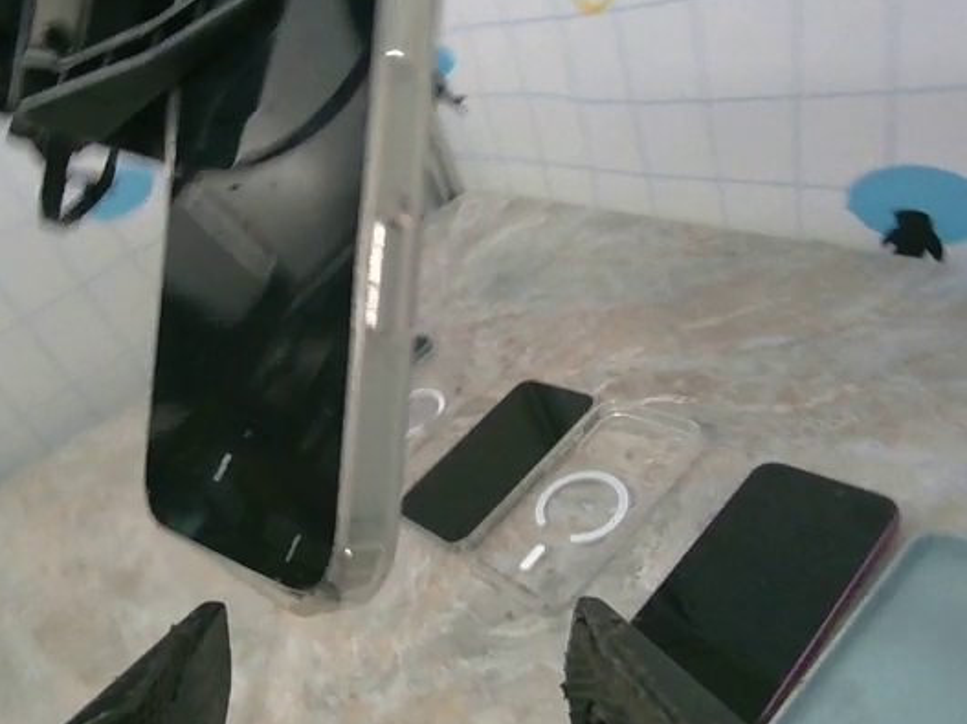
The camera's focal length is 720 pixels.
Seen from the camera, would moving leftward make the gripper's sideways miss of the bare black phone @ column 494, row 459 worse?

yes

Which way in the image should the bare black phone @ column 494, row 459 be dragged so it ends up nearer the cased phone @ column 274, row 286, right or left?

left

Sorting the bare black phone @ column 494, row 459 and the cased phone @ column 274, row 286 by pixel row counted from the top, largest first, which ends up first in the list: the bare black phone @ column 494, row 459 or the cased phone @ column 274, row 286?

the bare black phone

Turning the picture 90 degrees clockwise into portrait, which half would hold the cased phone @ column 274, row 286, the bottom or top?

top

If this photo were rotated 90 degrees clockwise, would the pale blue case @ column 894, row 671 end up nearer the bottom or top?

bottom

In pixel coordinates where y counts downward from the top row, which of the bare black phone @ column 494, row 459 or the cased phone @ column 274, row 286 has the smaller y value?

the cased phone

